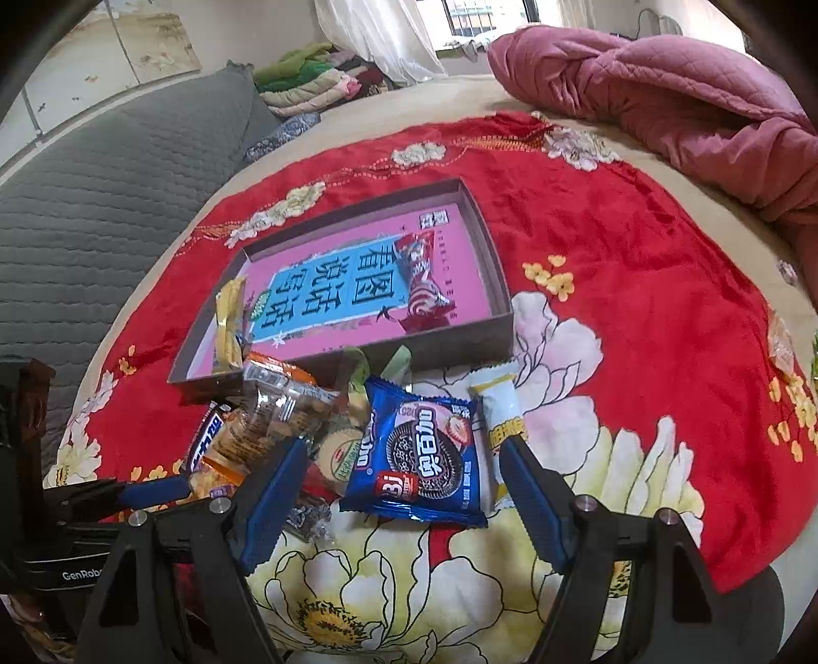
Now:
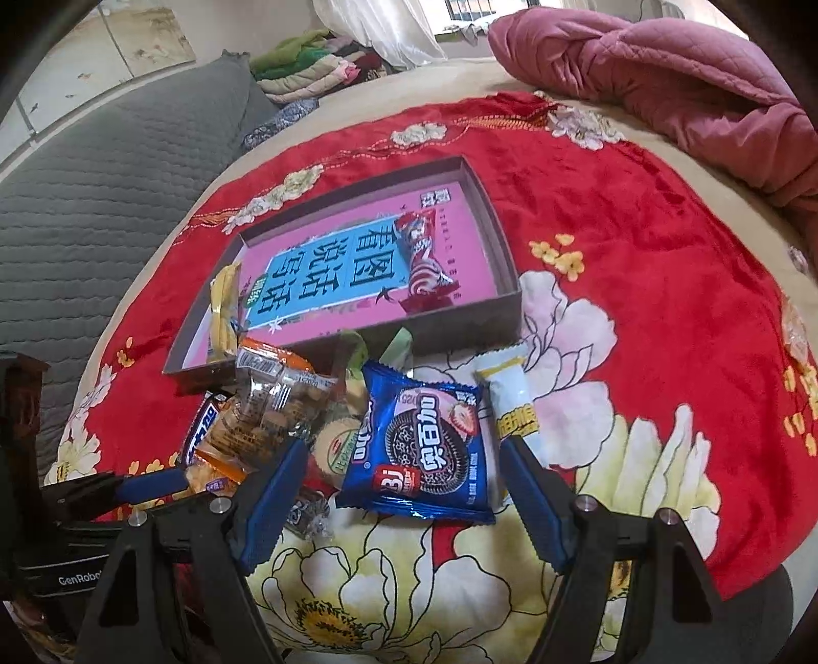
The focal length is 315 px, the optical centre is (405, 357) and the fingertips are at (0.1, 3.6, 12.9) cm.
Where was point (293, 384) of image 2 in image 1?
[298, 397]
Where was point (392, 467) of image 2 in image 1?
[393, 473]
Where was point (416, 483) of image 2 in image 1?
[415, 489]
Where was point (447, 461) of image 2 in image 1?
[443, 469]
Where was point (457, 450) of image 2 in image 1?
[452, 459]
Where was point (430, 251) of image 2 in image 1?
[429, 273]
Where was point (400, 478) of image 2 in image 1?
[399, 484]
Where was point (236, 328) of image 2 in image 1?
[240, 341]
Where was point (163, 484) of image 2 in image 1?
[167, 491]
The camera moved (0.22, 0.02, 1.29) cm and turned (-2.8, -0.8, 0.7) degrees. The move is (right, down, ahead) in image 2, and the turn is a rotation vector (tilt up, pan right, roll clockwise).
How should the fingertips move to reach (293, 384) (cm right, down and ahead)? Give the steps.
Match in image 1: (298, 397)
Lens distortion: small
Corrected for the turn = (298, 397) rotated by (2.8, 0.8, -0.7) degrees = (304, 383)
Parallax in x = 304 − 293 = 11 px
Pixels from centre = 304 − 405 = -101 px
Depth = (focal length × move right − pixels from centre × move ahead) ÷ parallax = (315 × 0.22 − (-101) × 1.29) ÷ 11 = (69.3 − (-130.29)) ÷ 11 = 199.59 ÷ 11 = 18.1 cm
Right of the camera ≈ -6.8 cm
Down from the camera ≈ 1.7 cm
Offset = (right, down, depth) − fingertips = (-6.8, 1.7, 18.1) − (0.1, 3.6, 12.9) = (-6.9, -1.9, 5.2) cm
Would closing now pinch that exact spot? no
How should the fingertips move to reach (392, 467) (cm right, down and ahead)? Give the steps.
Match in image 1: (393, 473)
Lens distortion: too large to triangulate
Depth by eye ≈ 12.7 cm
Right of the camera ≈ -0.5 cm
Down from the camera ≈ 4.7 cm
Offset = (right, down, depth) − fingertips = (-0.5, 4.7, 12.7) − (0.1, 3.6, 12.9) = (-0.6, 1.1, -0.2) cm
Would closing now pinch that exact spot? yes
